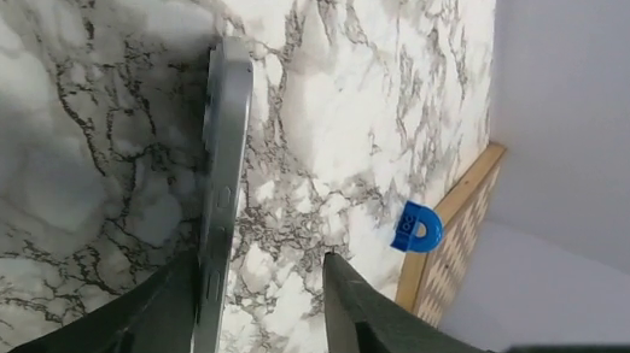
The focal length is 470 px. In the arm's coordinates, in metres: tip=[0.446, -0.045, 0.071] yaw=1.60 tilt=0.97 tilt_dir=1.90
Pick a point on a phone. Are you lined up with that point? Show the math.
Phone: at (231, 70)
Where the gripper would land if it went straight down: (145, 205)
Error right in the image ≈ 0.014 m
Error up in the image ≈ 0.054 m
Image right, in the arm's axes = (cos(yaw), sin(yaw)) = (cos(1.60), sin(1.60)) = (-0.029, 1.000)
Image up, in the arm's axes = (-sin(yaw), cos(yaw)) = (-1.000, -0.029)
Move = error right * image right + error up * image up = 0.014 * (-0.029, 1.000) + 0.054 * (-1.000, -0.029) = (-0.054, 0.012) m
Target = tip + move = (0.446, -0.045) + (-0.054, 0.012) = (0.392, -0.033) m
Distance to move = sqrt((-0.054)^2 + 0.012^2) = 0.055 m
Lined up (within 0.02 m)? 0.055 >= 0.02, so no
